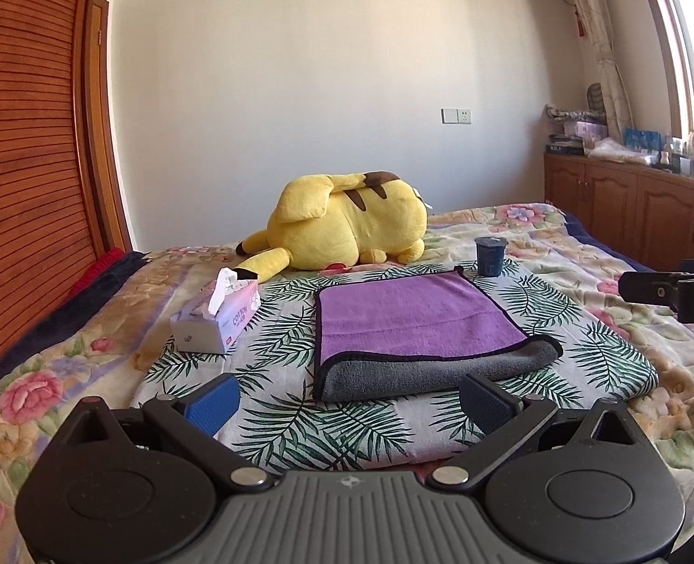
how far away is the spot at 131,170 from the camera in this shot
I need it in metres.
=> 1.49 m
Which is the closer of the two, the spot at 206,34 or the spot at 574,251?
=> The spot at 574,251
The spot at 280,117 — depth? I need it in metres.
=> 1.49 m
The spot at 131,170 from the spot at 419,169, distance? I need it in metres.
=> 1.52 m
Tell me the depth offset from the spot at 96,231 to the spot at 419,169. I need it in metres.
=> 0.91 m
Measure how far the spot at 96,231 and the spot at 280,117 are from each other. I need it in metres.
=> 1.06 m
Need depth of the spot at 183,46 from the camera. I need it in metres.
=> 1.28 m
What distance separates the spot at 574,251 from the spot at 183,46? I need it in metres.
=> 1.89 m
